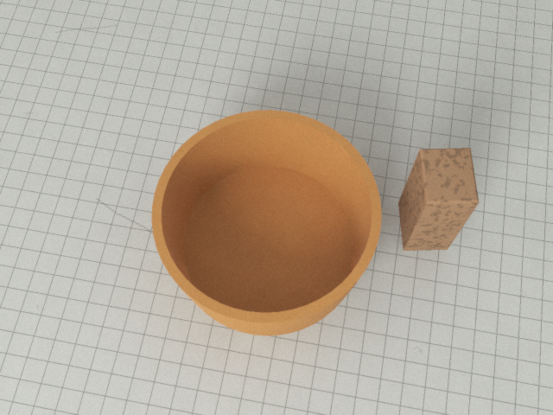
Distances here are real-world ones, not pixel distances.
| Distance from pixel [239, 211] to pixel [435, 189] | 8.9 centimeters |
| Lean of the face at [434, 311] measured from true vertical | 90° |
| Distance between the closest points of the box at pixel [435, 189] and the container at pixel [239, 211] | 1.4 centimeters |
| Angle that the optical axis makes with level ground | 67° |
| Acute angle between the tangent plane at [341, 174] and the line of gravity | 6° |
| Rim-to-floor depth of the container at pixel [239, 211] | 3.6 centimeters |
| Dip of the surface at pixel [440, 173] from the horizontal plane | 0° |
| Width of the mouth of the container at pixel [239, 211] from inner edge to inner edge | 7.9 centimeters |
